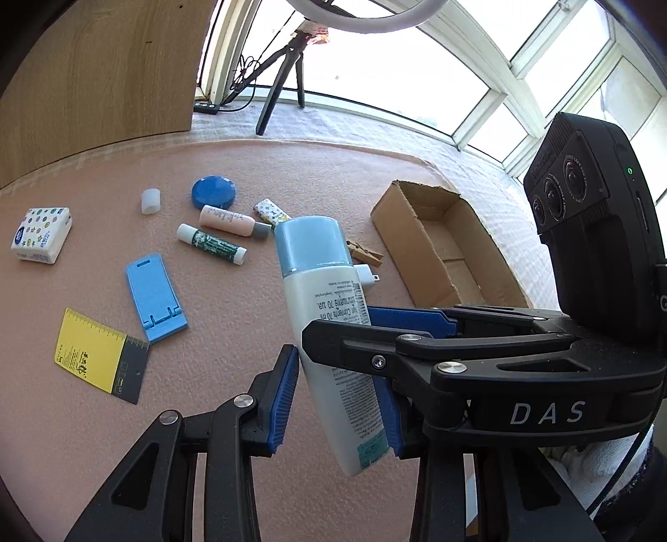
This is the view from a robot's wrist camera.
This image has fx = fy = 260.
Depth reading at the spot at (279, 465)?

15.3 centimetres

How far off is the spot at (347, 464) from the spot at (224, 83)?

54.2 centimetres

Estimate the distance between the camera and the spot at (372, 151).

45.4 centimetres

From where the camera stands, is the spot at (416, 337) or the spot at (289, 232) closer?

the spot at (416, 337)

Compare the depth of the spot at (224, 83) and the spot at (292, 480). Which is farther?

the spot at (224, 83)

Say how far the spot at (416, 337) is from the spot at (292, 480).

15.9 centimetres

